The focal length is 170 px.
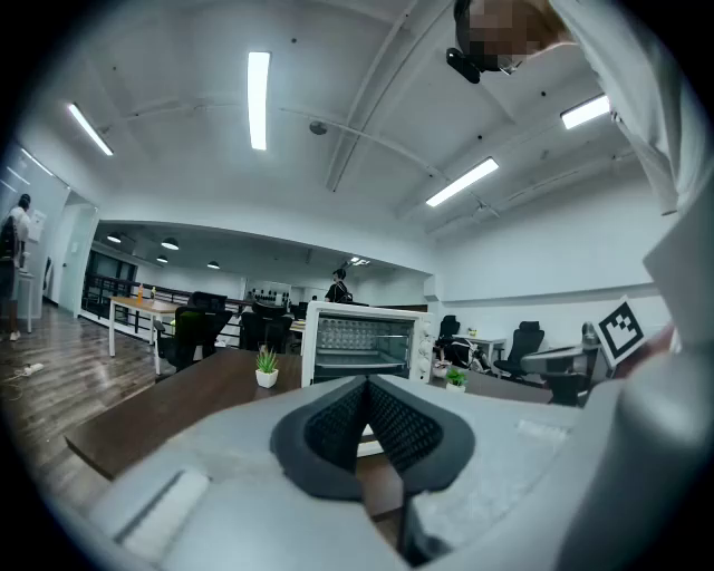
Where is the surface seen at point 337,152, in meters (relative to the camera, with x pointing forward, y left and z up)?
(2.124, 0.346, 2.064)

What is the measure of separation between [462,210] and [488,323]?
2225 mm

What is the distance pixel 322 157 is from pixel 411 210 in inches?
74.19

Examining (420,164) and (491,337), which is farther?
(491,337)

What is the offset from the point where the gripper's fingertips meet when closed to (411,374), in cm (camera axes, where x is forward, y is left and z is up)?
(40.0, -16.0, -23.2)

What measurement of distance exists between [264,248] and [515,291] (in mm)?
5402

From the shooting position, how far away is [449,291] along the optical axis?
3442 millimetres

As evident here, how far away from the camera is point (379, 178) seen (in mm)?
2686

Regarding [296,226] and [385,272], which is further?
[385,272]

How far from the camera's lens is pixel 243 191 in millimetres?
2399

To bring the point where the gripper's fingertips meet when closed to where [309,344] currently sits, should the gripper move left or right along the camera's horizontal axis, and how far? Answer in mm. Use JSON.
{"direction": "left", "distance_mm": 140}

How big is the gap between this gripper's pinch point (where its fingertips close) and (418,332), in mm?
468

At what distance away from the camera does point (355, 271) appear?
16.637 ft

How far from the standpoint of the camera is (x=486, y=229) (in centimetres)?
273.2

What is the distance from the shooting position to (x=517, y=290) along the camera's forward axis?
2.178m

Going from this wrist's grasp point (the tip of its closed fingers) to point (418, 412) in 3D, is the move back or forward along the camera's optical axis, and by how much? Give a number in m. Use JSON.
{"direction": "back", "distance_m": 0.049}

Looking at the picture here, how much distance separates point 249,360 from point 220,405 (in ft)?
1.190

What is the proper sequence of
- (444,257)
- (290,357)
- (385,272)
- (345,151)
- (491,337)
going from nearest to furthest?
(290,357) → (345,151) → (491,337) → (444,257) → (385,272)

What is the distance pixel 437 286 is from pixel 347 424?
394.7cm

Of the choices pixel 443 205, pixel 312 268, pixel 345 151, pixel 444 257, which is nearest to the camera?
pixel 345 151

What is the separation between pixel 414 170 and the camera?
2.358 m

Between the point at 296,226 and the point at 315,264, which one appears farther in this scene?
the point at 315,264

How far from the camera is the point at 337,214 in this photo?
3.045 meters

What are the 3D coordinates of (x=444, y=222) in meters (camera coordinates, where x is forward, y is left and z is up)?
(3.266, -1.813, 1.422)

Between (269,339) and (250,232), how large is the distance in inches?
75.37

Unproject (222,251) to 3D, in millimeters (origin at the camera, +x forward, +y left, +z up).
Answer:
(3513, 3488, 936)

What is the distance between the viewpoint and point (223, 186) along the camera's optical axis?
2247mm
